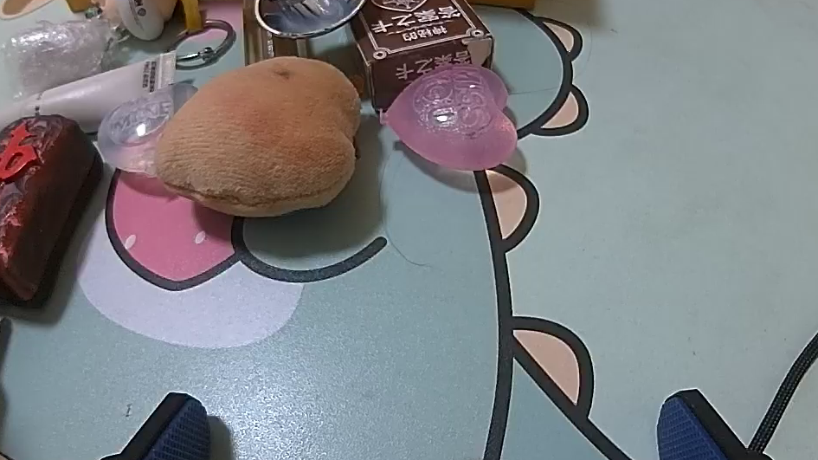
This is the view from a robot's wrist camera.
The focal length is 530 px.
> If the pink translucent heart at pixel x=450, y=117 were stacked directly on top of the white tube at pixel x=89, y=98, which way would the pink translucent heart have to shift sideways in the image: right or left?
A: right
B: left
B: left
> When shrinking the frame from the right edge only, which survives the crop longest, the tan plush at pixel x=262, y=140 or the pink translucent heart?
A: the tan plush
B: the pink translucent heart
A: the tan plush
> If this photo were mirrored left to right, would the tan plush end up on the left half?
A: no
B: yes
A: no
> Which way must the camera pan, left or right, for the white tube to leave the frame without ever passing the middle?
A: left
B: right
B: right
